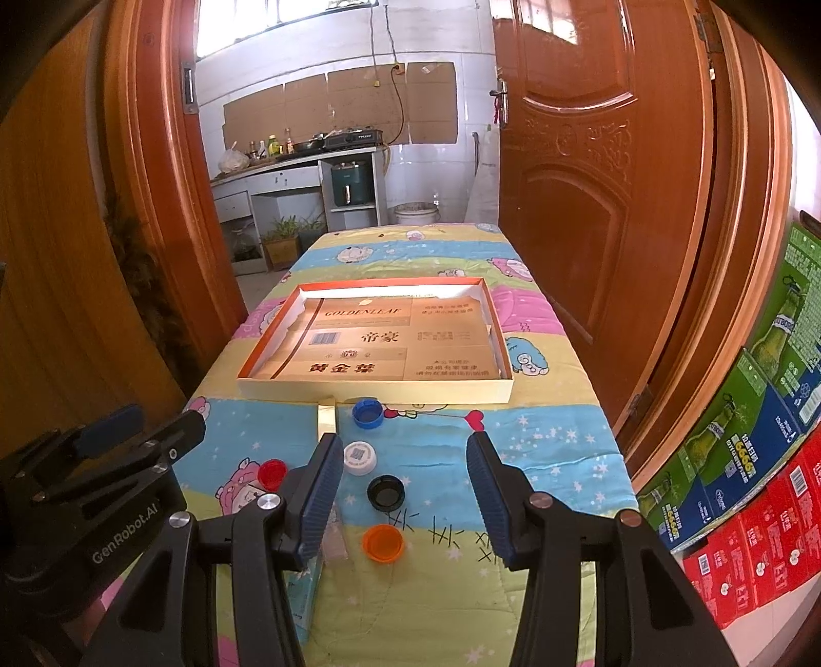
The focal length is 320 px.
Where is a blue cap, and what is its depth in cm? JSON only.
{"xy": [367, 413], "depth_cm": 31.4}
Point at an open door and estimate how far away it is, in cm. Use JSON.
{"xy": [590, 180], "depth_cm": 58.6}
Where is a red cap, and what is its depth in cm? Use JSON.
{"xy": [272, 472], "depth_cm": 25.8}
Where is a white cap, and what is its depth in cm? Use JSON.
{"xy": [359, 458], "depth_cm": 26.4}
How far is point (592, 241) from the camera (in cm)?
66.0
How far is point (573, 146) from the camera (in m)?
0.596
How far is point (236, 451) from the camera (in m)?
0.284
